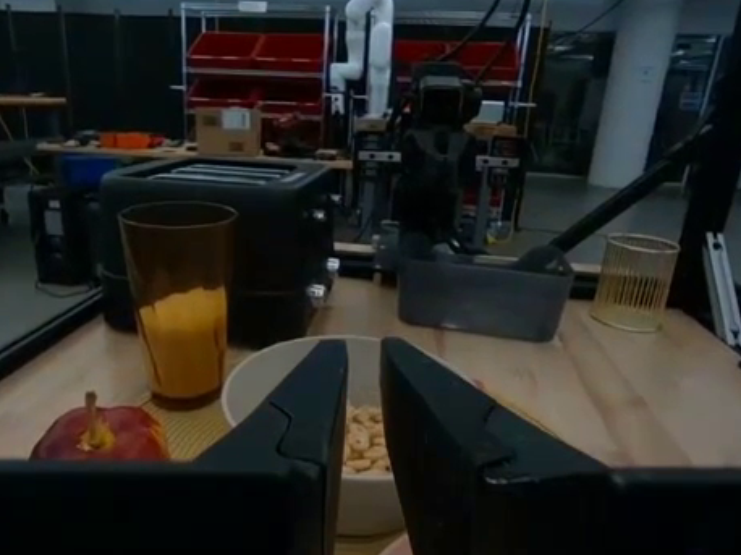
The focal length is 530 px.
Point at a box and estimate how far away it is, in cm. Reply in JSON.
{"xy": [228, 127], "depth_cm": 294.9}
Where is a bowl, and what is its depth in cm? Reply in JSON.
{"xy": [369, 499], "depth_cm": 27.4}
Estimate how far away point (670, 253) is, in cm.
62.3
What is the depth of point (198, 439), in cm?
39.2
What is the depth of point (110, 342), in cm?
54.3
